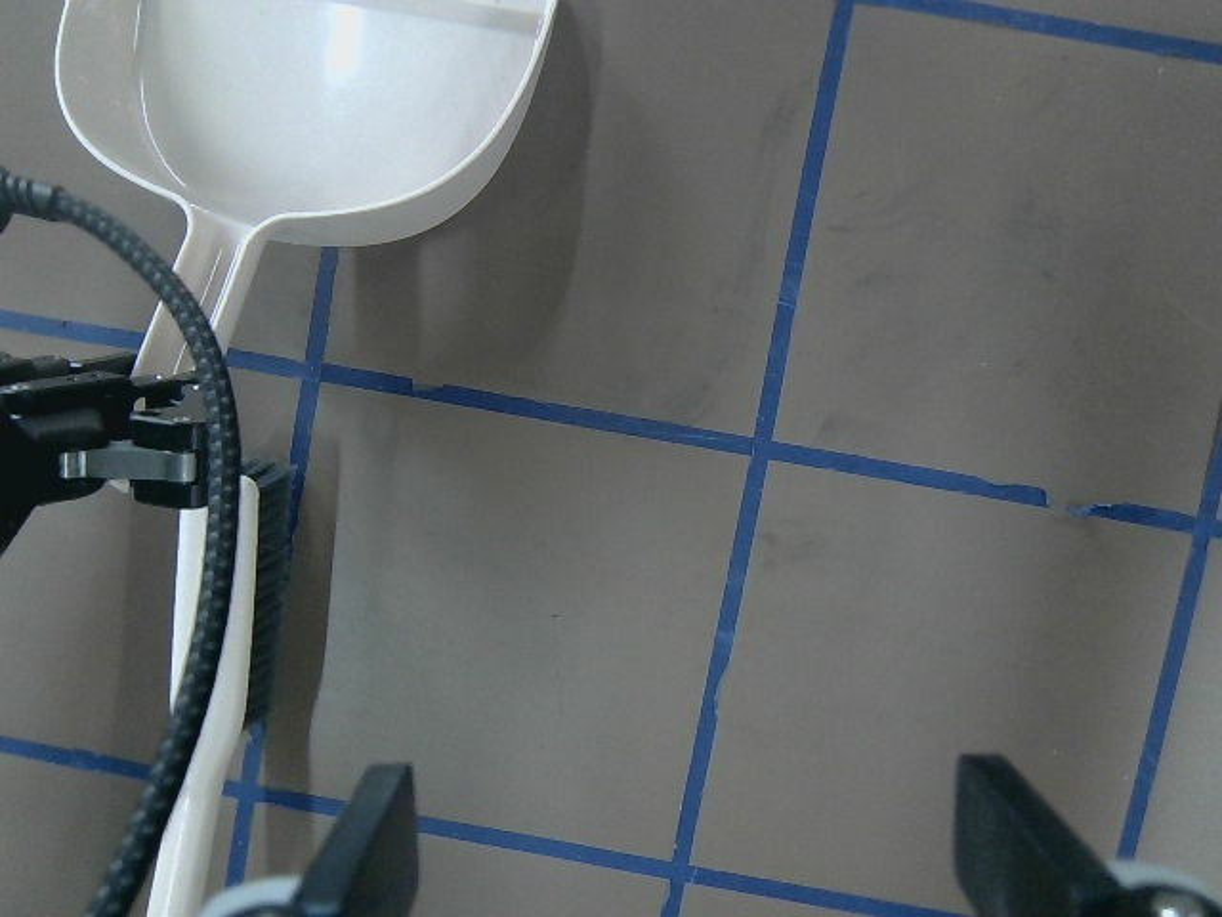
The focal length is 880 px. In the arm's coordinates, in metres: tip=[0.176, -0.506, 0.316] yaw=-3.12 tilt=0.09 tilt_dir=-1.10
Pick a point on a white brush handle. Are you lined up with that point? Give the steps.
White brush handle: pixel (184, 854)
Where the gripper would land: (663, 558)
Error right in the picture ≈ -0.238 m
Error up in the picture ≈ -0.137 m
Picture right, in the arm's axes = (cos(yaw), sin(yaw)) = (cos(-3.12), sin(-3.12)) = (-1.000, -0.022)
Picture up, in the arm's axes = (-sin(yaw), cos(yaw)) = (0.022, -1.000)
Move = error right * picture right + error up * picture up = -0.238 * (-1.000, -0.022) + (-0.137) * (0.022, -1.000) = (0.235, 0.142) m
Goal = tip + move = (0.176, -0.506) + (0.235, 0.142) = (0.411, -0.364) m
Distance to move = sqrt(0.235^2 + 0.142^2) = 0.275 m
Lined up (within 0.02 m)? 0.275 >= 0.02, so no
